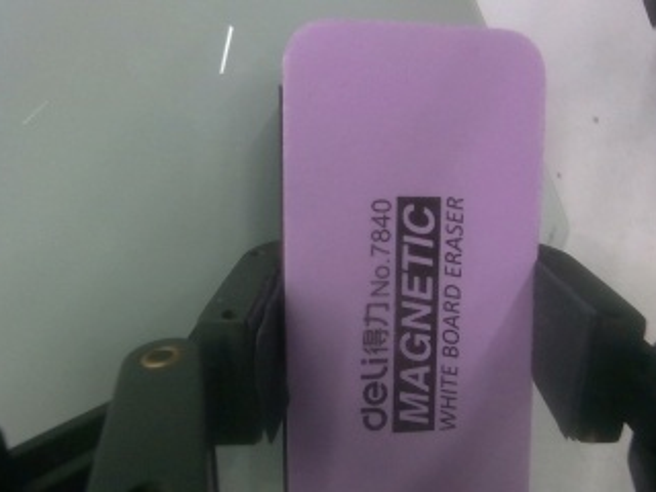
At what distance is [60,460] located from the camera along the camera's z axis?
0.209 feet

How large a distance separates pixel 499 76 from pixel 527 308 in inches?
1.71

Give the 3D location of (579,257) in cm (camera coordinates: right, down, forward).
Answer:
(12.3, 0.5, 21.0)

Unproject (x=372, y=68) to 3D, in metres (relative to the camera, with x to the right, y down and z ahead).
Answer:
(0.008, -0.031, 0.078)

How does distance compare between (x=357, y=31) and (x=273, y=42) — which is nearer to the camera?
(x=357, y=31)

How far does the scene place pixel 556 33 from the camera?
0.296 m

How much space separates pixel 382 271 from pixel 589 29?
0.311 meters

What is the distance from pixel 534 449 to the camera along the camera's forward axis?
17.4cm

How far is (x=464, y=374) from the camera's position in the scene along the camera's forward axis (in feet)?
0.265

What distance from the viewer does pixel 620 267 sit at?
0.201 meters

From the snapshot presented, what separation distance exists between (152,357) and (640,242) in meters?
0.225

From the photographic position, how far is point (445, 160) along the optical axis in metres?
0.079

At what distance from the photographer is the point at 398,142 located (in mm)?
78

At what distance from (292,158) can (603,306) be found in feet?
0.185

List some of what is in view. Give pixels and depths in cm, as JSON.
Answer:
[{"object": "purple eraser", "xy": [413, 255], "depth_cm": 7.8}]

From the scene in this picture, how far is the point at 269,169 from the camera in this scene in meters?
0.121

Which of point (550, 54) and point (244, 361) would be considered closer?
point (244, 361)
